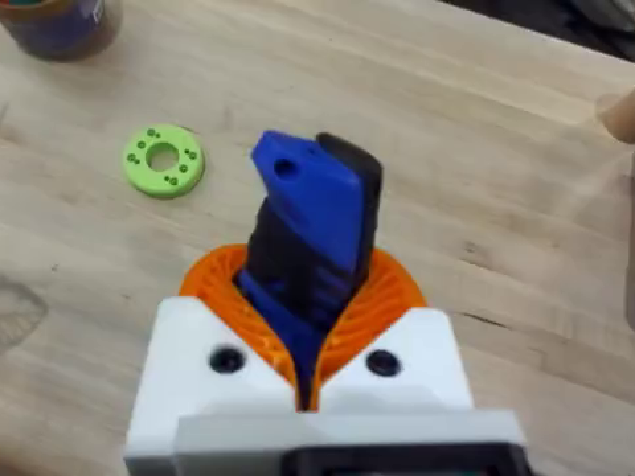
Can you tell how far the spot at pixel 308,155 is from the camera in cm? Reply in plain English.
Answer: Around 16.1 cm.
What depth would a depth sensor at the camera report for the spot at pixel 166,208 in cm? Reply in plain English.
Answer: That's 54.0 cm.
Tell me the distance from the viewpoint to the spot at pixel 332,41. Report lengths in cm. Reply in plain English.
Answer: 63.7 cm.
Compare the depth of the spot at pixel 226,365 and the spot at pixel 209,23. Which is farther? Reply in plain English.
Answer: My answer is the spot at pixel 209,23.
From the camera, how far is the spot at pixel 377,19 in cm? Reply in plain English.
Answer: I'd estimate 65.7 cm.
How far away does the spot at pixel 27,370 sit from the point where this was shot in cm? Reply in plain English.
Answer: That's 46.9 cm.
